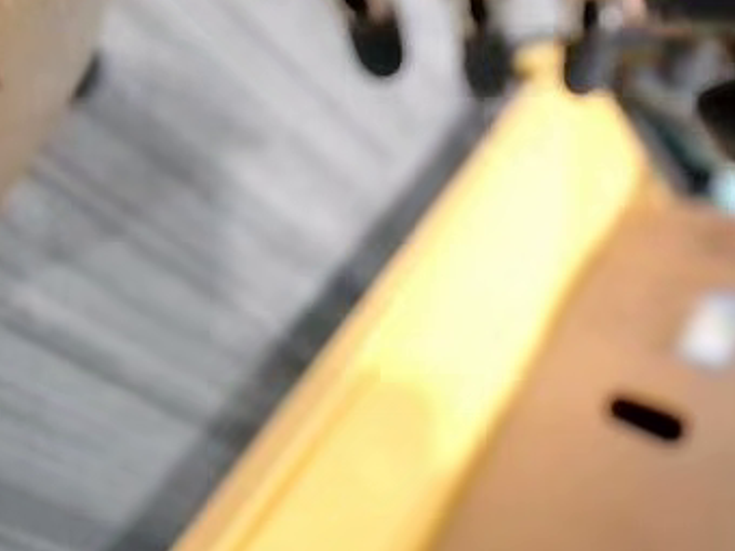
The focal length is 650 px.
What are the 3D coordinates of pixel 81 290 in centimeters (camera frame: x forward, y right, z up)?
(58.2, -22.0, -1.0)

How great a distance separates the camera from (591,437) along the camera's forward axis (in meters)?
0.494

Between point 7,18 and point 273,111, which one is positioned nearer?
point 7,18

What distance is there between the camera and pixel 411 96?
0.702 metres

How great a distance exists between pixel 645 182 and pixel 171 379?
1.548 feet

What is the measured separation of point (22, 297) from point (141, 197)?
110 mm

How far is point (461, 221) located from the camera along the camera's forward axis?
0.519 m

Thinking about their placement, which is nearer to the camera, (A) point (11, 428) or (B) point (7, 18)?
(B) point (7, 18)

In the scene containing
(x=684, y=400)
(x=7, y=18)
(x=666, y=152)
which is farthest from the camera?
(x=666, y=152)

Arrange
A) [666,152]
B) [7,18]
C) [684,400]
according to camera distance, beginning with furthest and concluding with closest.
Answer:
[666,152] > [684,400] > [7,18]

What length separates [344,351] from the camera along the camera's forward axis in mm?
517

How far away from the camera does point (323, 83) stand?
65.0 centimetres

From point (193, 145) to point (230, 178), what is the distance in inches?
1.67

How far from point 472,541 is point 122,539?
304mm

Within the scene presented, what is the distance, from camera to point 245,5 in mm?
600

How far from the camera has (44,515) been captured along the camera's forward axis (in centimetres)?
59.7

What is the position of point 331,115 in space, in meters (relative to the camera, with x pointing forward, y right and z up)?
(0.661, -0.034, 0.159)

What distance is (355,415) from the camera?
0.498 meters

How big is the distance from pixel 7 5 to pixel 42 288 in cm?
45.2

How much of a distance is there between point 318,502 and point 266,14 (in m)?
0.418

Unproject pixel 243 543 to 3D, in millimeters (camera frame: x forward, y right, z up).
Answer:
(475, -77, -175)

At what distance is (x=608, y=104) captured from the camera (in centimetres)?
56.8

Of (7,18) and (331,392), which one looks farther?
(331,392)
